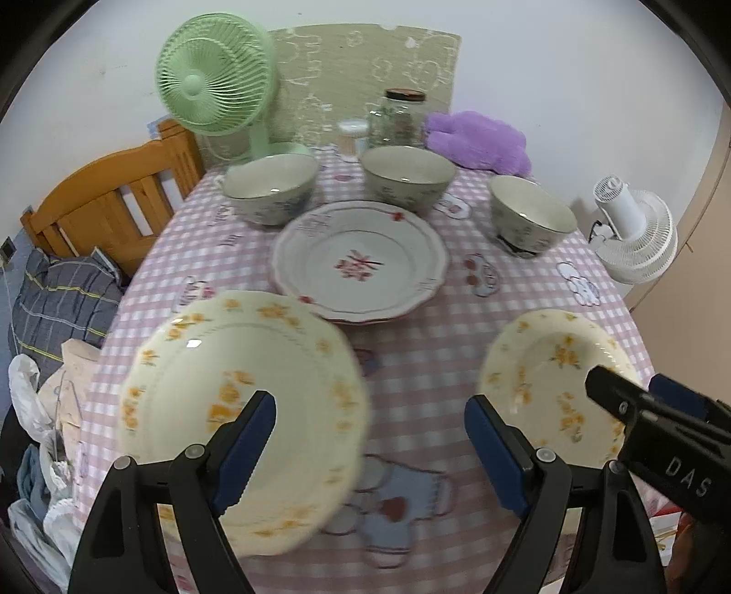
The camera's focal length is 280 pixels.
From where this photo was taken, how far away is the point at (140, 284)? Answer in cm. Roughly 28.4 cm from the viewpoint.
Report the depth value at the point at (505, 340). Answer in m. About 0.215 m.
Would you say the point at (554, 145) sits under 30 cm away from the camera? No.
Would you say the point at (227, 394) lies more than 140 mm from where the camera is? Yes.
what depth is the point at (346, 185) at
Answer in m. Somewhere near 0.406 m.
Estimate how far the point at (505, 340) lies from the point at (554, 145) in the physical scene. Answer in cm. About 62.8 cm apart.
